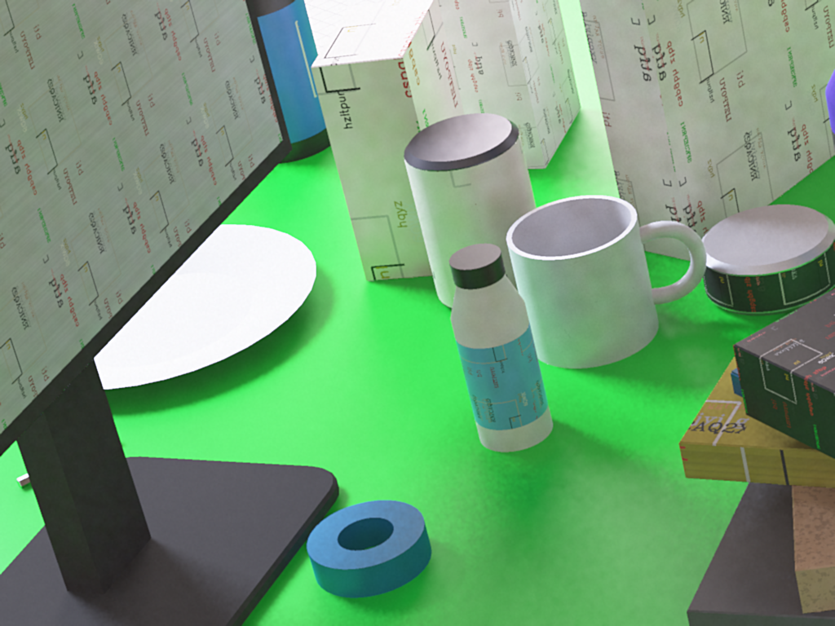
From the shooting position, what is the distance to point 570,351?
1.62 meters

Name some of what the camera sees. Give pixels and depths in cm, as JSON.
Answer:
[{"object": "box", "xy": [378, 116], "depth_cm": 172.3}]

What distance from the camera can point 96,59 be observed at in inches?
57.71

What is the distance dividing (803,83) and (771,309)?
20.3 cm

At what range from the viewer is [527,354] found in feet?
5.05

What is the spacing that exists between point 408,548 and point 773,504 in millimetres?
200

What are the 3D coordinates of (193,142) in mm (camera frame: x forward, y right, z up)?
(1556, -129, 99)

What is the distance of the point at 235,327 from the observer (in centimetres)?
176.4

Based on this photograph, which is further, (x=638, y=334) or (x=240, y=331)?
(x=240, y=331)

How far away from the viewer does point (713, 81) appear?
169.2cm

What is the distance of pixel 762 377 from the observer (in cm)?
133.7

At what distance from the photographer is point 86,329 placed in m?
1.46

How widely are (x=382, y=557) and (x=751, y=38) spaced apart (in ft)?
1.51

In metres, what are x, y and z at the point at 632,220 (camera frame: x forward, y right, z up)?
(1.614, 0.129, 0.055)

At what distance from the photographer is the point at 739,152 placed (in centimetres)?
172.5

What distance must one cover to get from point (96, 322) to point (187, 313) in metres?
0.33

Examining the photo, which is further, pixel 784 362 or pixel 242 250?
pixel 242 250

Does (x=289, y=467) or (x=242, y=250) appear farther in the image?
(x=242, y=250)
